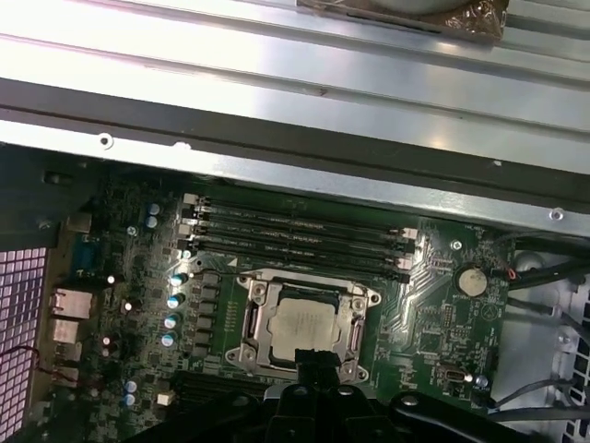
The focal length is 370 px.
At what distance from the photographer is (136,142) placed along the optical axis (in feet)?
0.359

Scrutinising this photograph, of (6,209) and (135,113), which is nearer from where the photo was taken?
(135,113)

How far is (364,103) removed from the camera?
288 mm

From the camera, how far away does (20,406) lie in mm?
219

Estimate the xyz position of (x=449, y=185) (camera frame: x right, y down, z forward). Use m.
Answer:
(0.047, -0.013, 0.111)

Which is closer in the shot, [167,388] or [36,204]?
[36,204]

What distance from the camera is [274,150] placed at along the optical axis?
110mm

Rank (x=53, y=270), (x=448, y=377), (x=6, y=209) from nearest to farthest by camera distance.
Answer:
1. (x=6, y=209)
2. (x=53, y=270)
3. (x=448, y=377)

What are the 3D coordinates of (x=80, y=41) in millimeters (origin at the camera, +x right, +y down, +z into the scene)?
(-162, -140, 272)

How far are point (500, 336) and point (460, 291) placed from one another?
47mm

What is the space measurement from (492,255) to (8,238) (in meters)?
0.304

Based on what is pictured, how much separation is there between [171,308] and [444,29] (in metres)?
0.295

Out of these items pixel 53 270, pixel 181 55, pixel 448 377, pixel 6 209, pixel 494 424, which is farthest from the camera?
pixel 181 55

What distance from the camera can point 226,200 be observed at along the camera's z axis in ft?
0.852

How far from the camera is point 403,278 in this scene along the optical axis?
0.245 metres

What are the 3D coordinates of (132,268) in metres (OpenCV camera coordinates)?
(-0.117, 0.030, 0.260)

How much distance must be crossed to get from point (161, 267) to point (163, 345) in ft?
0.186

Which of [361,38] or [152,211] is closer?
[152,211]

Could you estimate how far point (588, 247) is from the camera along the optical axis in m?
0.272

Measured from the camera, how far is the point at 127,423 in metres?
0.262

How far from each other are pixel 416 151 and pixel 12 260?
21.2 centimetres

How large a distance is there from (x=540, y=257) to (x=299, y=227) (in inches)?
7.50

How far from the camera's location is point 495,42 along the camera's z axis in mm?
285
